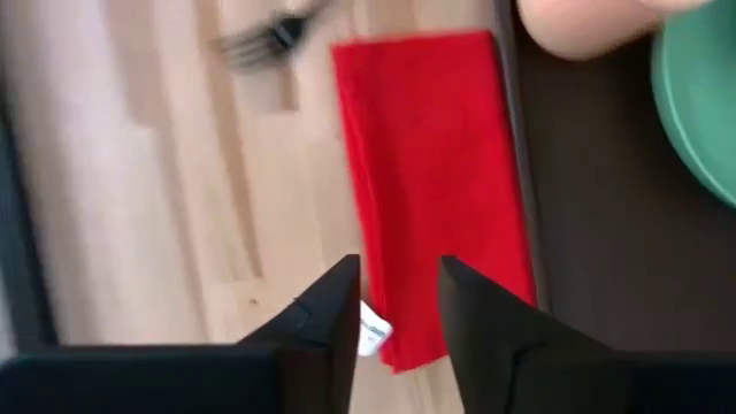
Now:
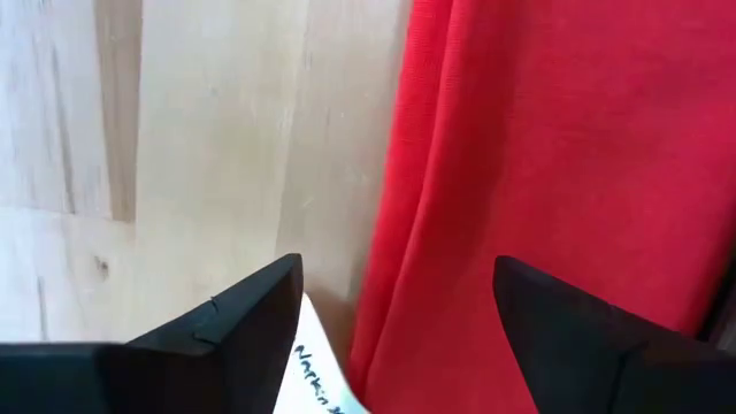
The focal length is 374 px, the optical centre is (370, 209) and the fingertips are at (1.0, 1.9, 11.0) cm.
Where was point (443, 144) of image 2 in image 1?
[377, 199]
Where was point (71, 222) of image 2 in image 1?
[236, 285]
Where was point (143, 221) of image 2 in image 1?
[267, 274]
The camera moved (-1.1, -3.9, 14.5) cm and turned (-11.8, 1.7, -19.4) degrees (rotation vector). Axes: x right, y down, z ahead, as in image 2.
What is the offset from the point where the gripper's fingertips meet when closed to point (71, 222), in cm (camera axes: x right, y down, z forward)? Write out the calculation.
In image 1: (236, 285)
Lens distortion: small
Corrected for the turn = (236, 285) rotated by (11.8, -1.7, 19.4) degrees = (220, 158)
Disparity in x = 220 - 71 = 149 px
Pixels from centre = 220 - 370 = -150 px
Depth = (focal length * move right - pixels from centre * move ahead) / disparity = (374 * (-1.1) - (-150) * 14.5) / 149 = (-411.4 - (-2175)) / 149 = 1763.6 / 149 = 11.8 cm
Right of the camera ~ -9.6 cm
Down from the camera ~ 0.4 cm
From the fingertips = (right, down, depth) - fingertips = (-9.6, 0.4, 11.8) - (1.0, 1.9, 11.0) = (-10.6, -1.5, 0.8) cm
Is that point where the fingertips would close? no
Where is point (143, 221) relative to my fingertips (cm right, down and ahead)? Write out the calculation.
In image 1: (267, 274)
Lens distortion: small
Corrected for the turn = (267, 274) rotated by (11.8, -1.7, 19.4) degrees = (253, 158)
Disparity in x = 253 - 143 = 110 px
Pixels from centre = 253 - 370 = -117 px
Depth = (focal length * move right - pixels from centre * move ahead) / disparity = (374 * (-1.1) - (-117) * 14.5) / 110 = (-411.4 - (-1696.5)) / 110 = 1285.1 / 110 = 11.7 cm
Right of the camera = (x - centre x) * depth / focal length = (143 - 370) * 11.7 / 374 = -7.1 cm
Down from the camera = (y - centre y) * depth / focal length = (221 - 209) * 11.7 / 374 = 0.4 cm
From the fingertips = (right, down, depth) - fingertips = (-7.1, 0.4, 11.7) - (1.0, 1.9, 11.0) = (-8.1, -1.5, 0.7) cm
Is that point where the fingertips would close? no
